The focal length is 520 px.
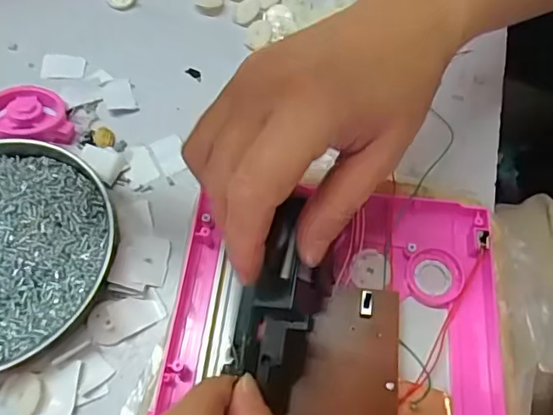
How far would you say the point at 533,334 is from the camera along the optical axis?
0.269m

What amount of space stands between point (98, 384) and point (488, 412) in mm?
203

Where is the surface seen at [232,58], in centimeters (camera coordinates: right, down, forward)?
(-3.3, -11.3, 39.2)

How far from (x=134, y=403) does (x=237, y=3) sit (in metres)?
0.297

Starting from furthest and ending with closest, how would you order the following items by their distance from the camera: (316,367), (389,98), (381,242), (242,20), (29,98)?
1. (242,20)
2. (29,98)
3. (381,242)
4. (316,367)
5. (389,98)

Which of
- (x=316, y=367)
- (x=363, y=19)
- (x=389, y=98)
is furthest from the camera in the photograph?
(x=316, y=367)

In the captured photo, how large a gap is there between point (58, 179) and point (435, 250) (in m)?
0.227

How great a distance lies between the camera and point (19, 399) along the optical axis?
11.44 inches

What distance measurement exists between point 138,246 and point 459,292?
18.9 cm

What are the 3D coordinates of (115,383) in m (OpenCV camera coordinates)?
(-0.086, 0.094, 0.299)

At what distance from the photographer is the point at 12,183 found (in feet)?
1.061

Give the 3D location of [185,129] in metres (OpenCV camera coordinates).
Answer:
(-0.063, -0.055, 0.364)

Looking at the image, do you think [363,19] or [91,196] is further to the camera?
[91,196]

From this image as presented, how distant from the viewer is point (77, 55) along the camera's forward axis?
389 mm

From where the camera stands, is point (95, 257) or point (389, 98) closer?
point (389, 98)

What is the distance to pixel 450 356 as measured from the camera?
0.270m

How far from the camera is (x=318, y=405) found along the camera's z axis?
251 mm

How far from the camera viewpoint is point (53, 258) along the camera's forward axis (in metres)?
0.308

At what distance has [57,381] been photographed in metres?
0.294

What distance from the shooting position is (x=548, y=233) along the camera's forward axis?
0.394 metres

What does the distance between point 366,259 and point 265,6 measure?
229 mm

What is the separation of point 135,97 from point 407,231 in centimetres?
21.3

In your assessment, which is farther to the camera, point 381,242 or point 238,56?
point 238,56
